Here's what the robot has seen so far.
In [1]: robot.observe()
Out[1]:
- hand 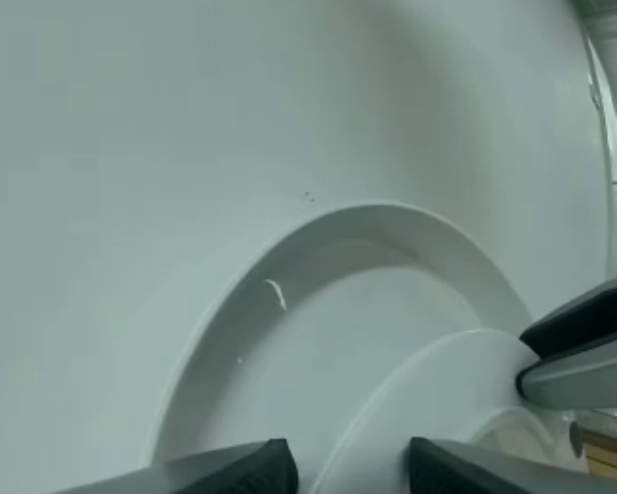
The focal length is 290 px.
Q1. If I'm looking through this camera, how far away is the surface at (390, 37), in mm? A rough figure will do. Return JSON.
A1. {"result_mm": 289}

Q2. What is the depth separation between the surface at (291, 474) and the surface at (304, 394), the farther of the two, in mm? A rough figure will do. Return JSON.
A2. {"result_mm": 71}

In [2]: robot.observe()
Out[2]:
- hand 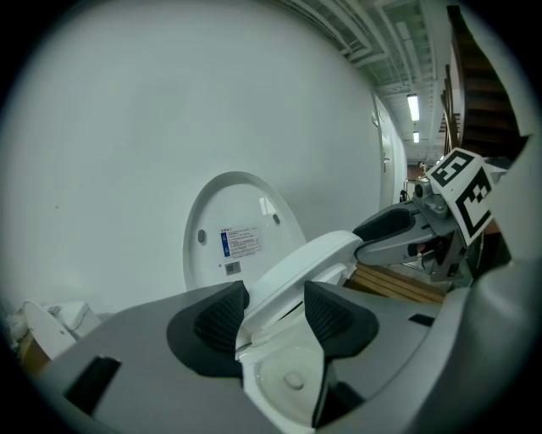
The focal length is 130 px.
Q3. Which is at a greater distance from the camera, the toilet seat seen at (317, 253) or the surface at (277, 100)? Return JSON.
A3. {"result": "surface at (277, 100)"}

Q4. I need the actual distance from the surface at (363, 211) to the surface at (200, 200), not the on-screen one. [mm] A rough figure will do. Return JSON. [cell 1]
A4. {"result_mm": 105}

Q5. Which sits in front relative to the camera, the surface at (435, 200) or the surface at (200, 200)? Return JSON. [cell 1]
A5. {"result": "surface at (200, 200)"}

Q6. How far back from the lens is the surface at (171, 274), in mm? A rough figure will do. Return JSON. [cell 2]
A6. {"result_mm": 378}

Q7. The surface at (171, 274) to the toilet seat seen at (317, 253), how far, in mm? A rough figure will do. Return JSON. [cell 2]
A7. {"result_mm": 529}

